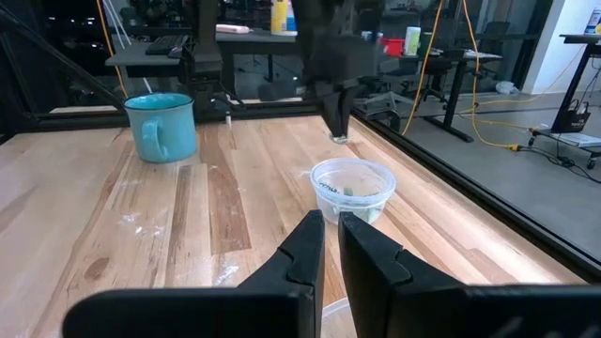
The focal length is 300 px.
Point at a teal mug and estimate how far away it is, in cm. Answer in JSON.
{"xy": [160, 112], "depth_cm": 46.4}
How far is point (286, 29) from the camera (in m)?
1.25
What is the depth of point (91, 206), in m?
0.39
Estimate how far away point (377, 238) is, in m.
0.08
